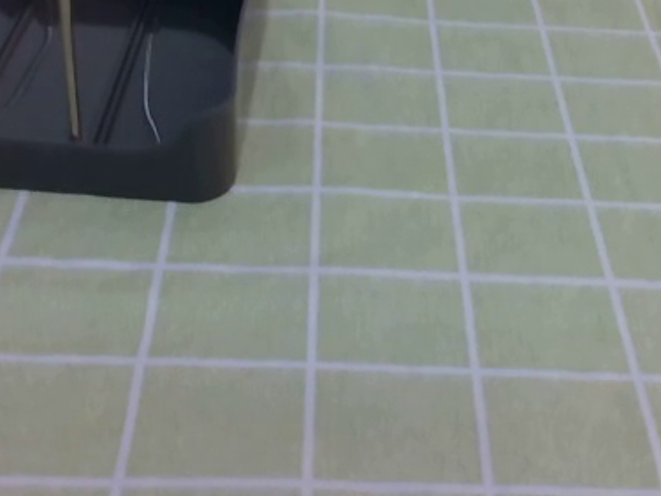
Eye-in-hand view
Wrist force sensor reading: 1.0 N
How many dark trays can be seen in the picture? There is one dark tray.
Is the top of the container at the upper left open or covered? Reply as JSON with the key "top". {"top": "open"}
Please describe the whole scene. A pale green surface with a grid of whitish lines fills most of the view. Part of a dark grey tray-like container with rounded corners sits at the upper left, and a thin tan stick-like object and a thin pale curved line show inside it. The rest of the surface is bare.
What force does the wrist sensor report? The wrist sensor reports a force of 1.0 N.
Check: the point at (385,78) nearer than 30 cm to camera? No
